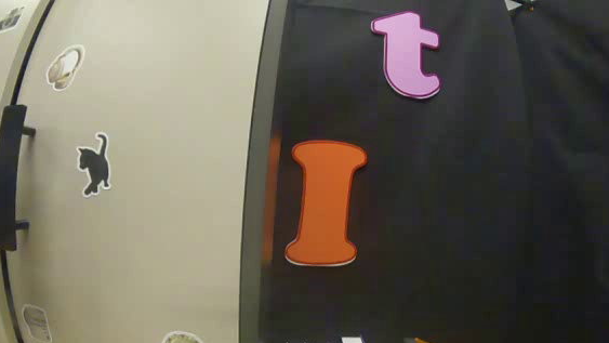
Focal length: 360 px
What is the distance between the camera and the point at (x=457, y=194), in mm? Roughly 821 millimetres.
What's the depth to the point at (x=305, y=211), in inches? Roughly 31.4 inches.
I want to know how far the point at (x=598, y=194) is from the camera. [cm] Roughly 59.9 centimetres.
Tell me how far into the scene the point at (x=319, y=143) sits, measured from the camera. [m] Roughly 0.808 metres.
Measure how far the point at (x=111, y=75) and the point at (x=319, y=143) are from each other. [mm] Roughly 583 millimetres.
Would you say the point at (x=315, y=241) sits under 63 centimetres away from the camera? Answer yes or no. No.
